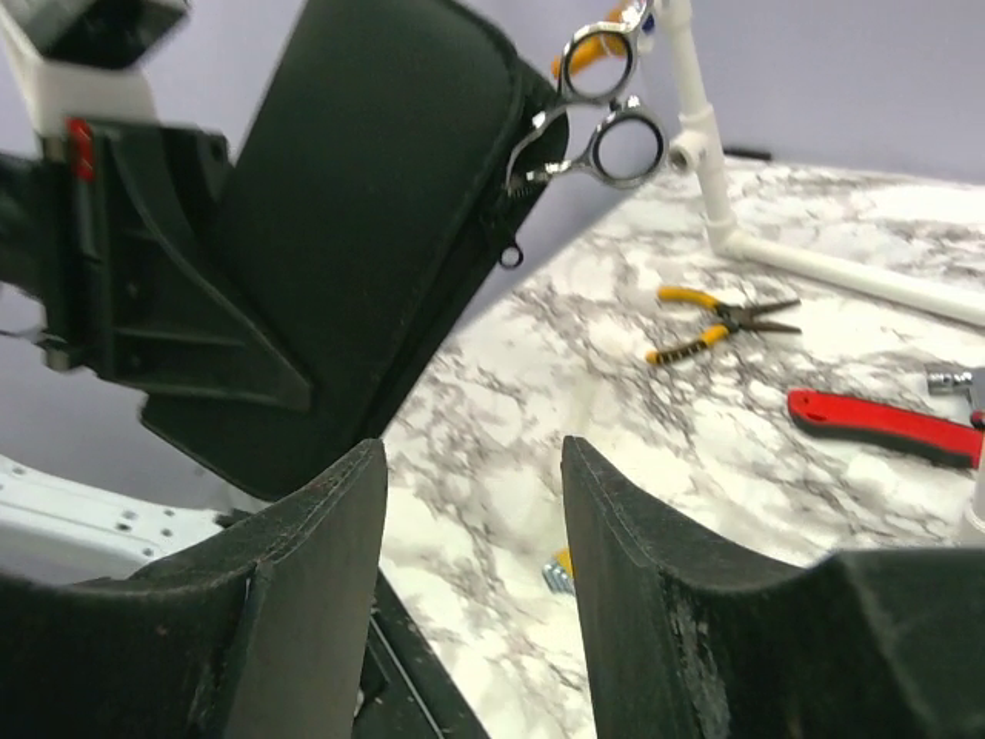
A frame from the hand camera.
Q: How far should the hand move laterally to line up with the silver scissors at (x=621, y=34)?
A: 10.4 cm right
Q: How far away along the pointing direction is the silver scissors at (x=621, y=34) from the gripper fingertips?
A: 41.0 cm
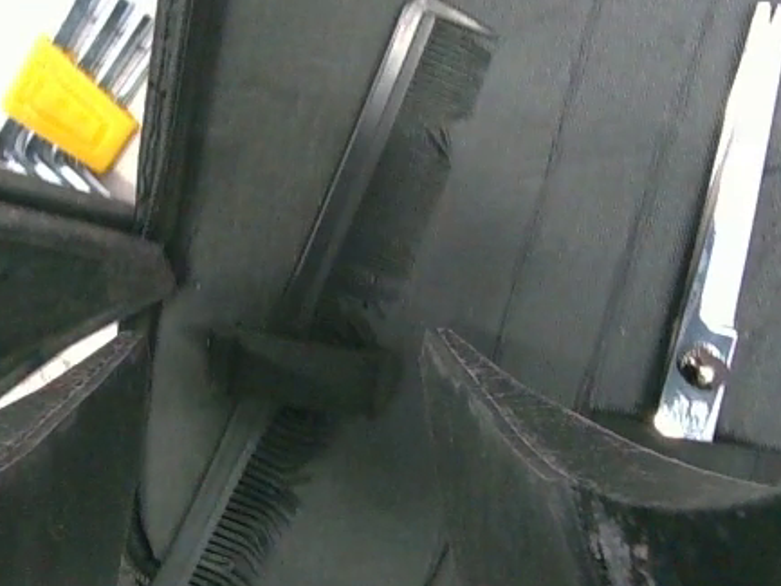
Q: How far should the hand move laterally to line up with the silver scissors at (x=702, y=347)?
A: 9.0 cm right
